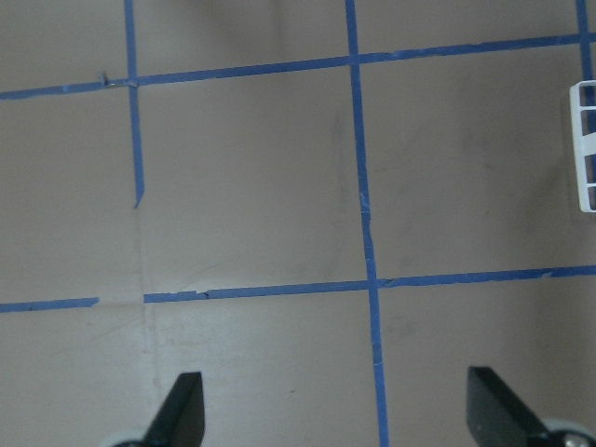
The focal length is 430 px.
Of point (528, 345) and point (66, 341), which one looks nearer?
point (528, 345)

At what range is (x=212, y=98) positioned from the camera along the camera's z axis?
1.549ft

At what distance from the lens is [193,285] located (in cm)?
47.5

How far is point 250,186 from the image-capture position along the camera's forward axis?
0.470 metres

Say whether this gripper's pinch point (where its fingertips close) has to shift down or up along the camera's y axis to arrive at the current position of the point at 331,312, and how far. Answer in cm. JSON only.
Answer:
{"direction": "down", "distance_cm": 3.7}

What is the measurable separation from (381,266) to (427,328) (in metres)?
0.080

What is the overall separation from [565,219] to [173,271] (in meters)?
0.417

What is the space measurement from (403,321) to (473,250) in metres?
0.104

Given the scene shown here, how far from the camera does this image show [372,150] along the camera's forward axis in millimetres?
459

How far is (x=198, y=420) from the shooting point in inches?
5.46

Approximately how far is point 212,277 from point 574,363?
389mm

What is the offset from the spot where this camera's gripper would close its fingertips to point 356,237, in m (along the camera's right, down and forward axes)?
(0.048, -0.042, 0.301)

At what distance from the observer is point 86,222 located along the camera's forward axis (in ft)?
1.586

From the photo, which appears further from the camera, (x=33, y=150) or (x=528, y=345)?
(x=33, y=150)

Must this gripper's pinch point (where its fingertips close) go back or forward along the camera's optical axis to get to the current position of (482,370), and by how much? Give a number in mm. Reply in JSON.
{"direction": "back", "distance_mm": 20}

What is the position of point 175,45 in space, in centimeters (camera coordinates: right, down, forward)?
(-13.6, -19.6, 47.5)

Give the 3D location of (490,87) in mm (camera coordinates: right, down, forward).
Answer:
(198, -142, 449)

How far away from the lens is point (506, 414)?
11.7 cm

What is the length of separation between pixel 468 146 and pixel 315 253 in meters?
0.196

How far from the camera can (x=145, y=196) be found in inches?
18.84

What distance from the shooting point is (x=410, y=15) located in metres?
0.455

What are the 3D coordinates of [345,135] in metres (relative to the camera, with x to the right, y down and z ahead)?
(0.049, -0.094, 0.461)

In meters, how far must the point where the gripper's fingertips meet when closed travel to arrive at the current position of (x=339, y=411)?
0.337

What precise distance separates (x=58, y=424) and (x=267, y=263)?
30.3 cm
